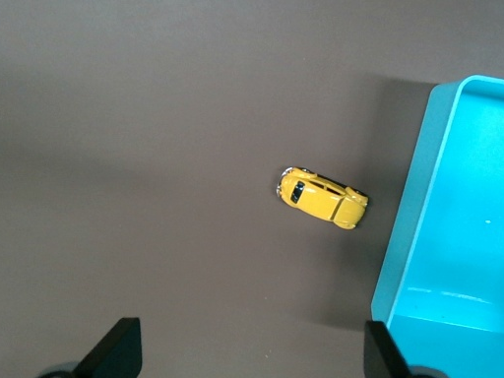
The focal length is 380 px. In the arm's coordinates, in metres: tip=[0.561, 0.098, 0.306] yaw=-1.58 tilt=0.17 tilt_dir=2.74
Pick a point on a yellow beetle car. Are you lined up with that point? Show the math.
Yellow beetle car: at (303, 189)
Going straight down, the gripper lands at: (285, 171)
Gap right in the image: about 0.021 m
Gap up in the image: about -0.017 m
Image right, in the arm's axes = (cos(yaw), sin(yaw)) = (cos(-1.58), sin(-1.58)) = (-0.009, -1.000)
Image up, in the arm's axes = (-sin(yaw), cos(yaw)) = (1.000, -0.009)
Move = gap right * image right + gap up * image up = 0.021 * (-0.009, -1.000) + (-0.017) * (1.000, -0.009) = (-0.017, -0.021) m
Goal = tip + move = (0.561, 0.098) + (-0.017, -0.021) = (0.544, 0.077) m
Distance to move = sqrt((-0.017)^2 + (-0.021)^2) = 0.027 m
Lined up (within 0.02 m)? 0.027 >= 0.02, so no
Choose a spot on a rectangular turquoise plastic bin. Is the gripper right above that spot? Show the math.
Rectangular turquoise plastic bin: at (482, 299)
Going straight down, the gripper lands at: (285, 171)
Gap right in the image: about 0.256 m
Gap up in the image: about -0.173 m
Image right, in the arm's axes = (cos(yaw), sin(yaw)) = (cos(-1.58), sin(-1.58)) = (-0.009, -1.000)
Image up, in the arm's axes = (-sin(yaw), cos(yaw)) = (1.000, -0.009)
Move = gap right * image right + gap up * image up = 0.256 * (-0.009, -1.000) + (-0.173) * (1.000, -0.009) = (-0.175, -0.254) m
Goal = tip + move = (0.561, 0.098) + (-0.175, -0.254) = (0.386, -0.156) m
Distance to move = sqrt((-0.175)^2 + (-0.254)^2) = 0.308 m
Lined up (within 0.02 m)? 0.308 >= 0.02, so no
